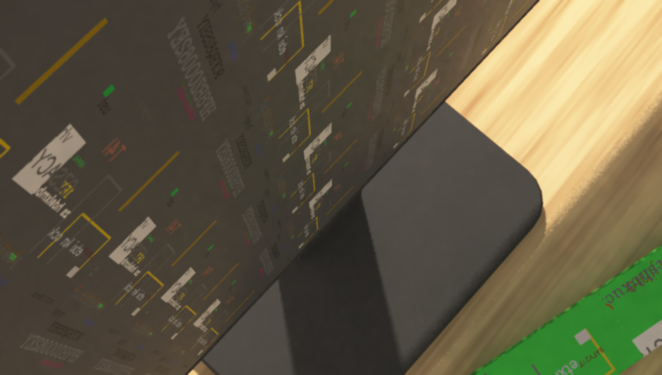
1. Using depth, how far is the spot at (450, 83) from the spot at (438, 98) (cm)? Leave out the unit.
1.0
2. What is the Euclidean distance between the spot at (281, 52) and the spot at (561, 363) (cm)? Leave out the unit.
32.1
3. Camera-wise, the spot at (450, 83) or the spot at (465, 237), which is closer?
spot at (450, 83)
